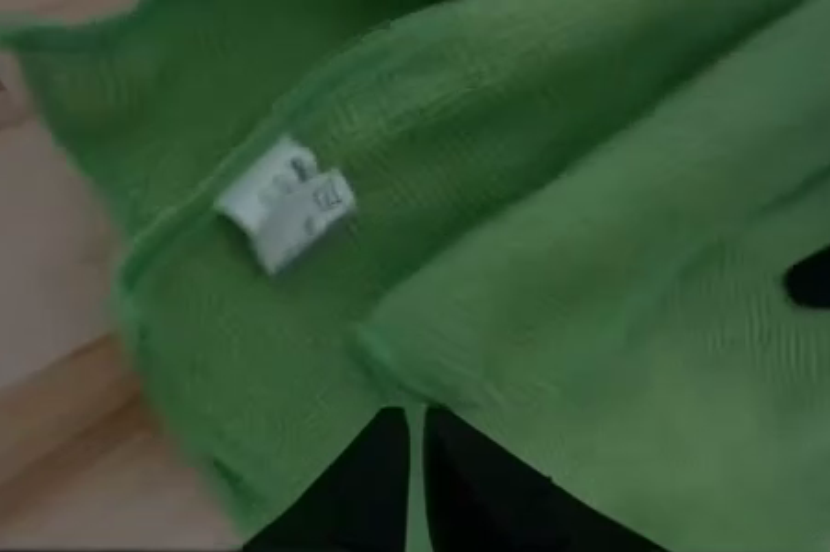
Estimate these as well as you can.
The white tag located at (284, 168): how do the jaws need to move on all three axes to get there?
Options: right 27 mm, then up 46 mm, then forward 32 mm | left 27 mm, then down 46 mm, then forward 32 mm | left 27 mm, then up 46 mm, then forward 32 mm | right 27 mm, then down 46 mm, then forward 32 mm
left 27 mm, then up 46 mm, then forward 32 mm
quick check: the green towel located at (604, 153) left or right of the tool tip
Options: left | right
right
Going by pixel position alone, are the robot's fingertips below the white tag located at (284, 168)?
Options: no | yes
yes
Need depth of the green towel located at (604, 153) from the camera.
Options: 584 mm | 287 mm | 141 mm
141 mm
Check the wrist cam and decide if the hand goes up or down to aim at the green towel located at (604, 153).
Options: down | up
up
